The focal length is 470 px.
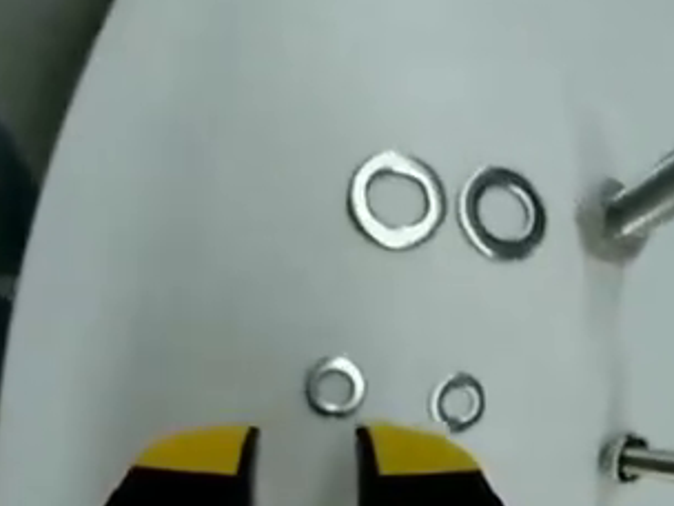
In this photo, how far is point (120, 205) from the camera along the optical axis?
155mm

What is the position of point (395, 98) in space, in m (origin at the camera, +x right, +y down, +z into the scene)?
(0.024, -0.059, 0.176)

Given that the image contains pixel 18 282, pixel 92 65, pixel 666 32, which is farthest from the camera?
pixel 666 32

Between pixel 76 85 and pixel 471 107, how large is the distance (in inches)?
6.51

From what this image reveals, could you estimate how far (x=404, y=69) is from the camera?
0.591 ft

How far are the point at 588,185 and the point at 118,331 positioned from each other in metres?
0.185

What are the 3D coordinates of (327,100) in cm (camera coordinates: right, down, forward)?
(-0.3, -5.8, 17.3)

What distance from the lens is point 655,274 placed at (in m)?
0.163

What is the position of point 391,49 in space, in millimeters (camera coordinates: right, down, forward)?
(24, -84, 183)

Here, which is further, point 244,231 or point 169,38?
point 169,38

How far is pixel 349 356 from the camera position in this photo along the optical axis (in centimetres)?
14.7

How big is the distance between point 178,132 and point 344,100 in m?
0.064

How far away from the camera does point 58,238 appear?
15.0 cm

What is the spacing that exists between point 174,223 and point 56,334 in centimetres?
5.8

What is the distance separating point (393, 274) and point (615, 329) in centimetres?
9.1

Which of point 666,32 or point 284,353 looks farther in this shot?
point 666,32

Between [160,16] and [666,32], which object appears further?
[666,32]

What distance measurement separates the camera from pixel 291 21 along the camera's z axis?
0.602 feet

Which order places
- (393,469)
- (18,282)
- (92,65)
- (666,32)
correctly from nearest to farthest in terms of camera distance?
(393,469)
(18,282)
(92,65)
(666,32)

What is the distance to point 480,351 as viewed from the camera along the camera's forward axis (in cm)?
15.0

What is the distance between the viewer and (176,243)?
6.03 inches

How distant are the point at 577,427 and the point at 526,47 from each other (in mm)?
161

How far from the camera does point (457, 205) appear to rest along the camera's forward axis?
16.4 centimetres
